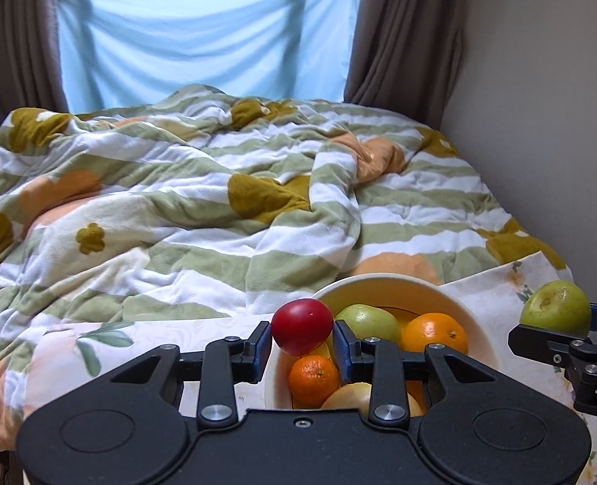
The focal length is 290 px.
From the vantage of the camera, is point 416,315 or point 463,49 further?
point 463,49

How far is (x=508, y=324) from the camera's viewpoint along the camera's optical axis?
0.251 m

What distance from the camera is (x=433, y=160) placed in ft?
2.647

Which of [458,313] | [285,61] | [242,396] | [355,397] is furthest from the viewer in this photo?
[285,61]

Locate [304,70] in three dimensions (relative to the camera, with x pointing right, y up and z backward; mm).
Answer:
(24, 766, -1148)

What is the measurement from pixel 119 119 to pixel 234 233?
69.7cm

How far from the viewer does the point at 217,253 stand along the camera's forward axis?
50.1cm

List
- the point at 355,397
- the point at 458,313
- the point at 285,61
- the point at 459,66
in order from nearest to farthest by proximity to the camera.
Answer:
the point at 355,397 → the point at 458,313 → the point at 459,66 → the point at 285,61

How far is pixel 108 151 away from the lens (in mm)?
563

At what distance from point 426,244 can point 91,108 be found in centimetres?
142.8

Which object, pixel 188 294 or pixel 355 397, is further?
pixel 188 294

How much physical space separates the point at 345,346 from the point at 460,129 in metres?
1.210

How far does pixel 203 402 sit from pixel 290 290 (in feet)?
1.173

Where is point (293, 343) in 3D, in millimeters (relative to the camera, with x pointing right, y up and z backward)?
(-2, -49, -135)

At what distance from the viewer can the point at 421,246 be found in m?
0.527

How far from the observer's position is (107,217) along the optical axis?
480 millimetres

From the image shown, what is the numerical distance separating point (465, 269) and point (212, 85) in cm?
117.4

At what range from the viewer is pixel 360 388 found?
0.150 m

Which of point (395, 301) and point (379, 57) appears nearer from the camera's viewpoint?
point (395, 301)

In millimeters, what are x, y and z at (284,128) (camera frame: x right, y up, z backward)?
(-40, 335, -818)

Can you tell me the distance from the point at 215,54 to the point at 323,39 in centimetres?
46.3

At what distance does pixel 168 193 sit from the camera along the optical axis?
1.780 ft

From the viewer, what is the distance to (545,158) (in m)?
0.629
